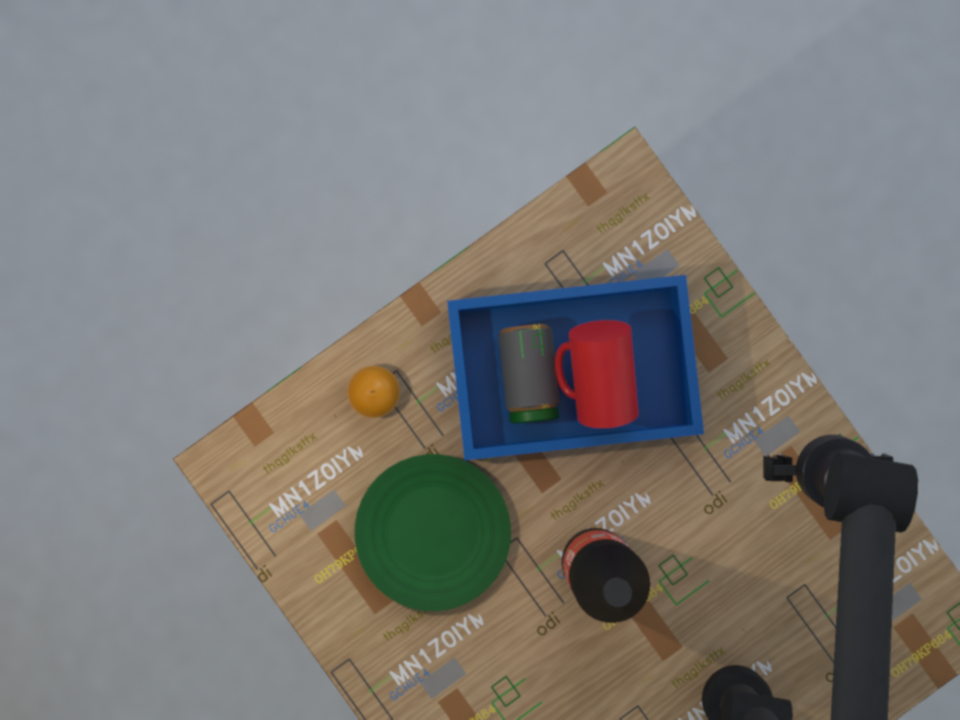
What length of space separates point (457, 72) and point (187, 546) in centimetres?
99.5

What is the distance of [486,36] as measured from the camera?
2720mm

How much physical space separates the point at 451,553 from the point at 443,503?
0.214ft

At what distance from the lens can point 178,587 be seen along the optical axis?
2.693m

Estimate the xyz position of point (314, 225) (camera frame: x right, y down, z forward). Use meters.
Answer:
(-0.302, -0.246, 2.710)

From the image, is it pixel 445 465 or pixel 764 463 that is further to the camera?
pixel 445 465

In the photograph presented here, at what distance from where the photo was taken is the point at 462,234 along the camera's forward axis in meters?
2.710

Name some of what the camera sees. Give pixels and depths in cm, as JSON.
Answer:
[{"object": "jar", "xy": [529, 373], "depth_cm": 185.0}, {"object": "bottle", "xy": [605, 575], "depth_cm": 163.7}]

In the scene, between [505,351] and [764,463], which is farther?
[505,351]

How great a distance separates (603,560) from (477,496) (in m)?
0.289

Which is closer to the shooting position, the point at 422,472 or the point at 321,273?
the point at 422,472

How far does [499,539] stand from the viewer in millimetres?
1901

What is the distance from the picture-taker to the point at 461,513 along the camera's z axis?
75.33 inches

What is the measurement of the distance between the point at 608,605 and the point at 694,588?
1.019ft

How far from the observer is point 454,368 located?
184.7 cm

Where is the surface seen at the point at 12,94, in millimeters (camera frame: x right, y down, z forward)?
(-856, -486, 2716)

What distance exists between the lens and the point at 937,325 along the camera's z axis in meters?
2.707

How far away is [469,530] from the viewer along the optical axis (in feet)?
6.276
